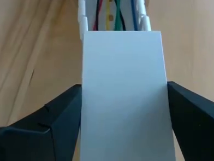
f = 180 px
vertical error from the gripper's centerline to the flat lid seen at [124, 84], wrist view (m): up by 0.010
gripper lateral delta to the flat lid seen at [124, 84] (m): left by 0.005
